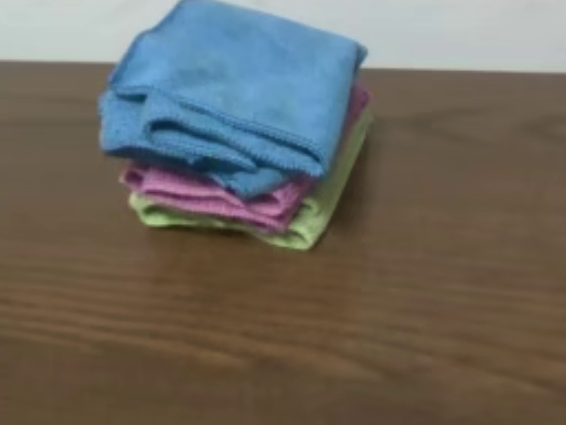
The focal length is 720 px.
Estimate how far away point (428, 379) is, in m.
0.320
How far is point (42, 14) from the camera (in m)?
0.709
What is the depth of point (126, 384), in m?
0.327
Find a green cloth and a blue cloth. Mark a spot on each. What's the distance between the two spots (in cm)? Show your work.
Green cloth: at (302, 234), depth ≈ 40.1 cm
Blue cloth: at (225, 102), depth ≈ 37.6 cm
Offset in the image plane ≈ 8.2 cm
Depth offset = 40.1 − 37.6 = 2.5 cm
Distance = √(offset in the image plane² + depth offset²) = √(8.2² + 2.5²) = 8.6 cm
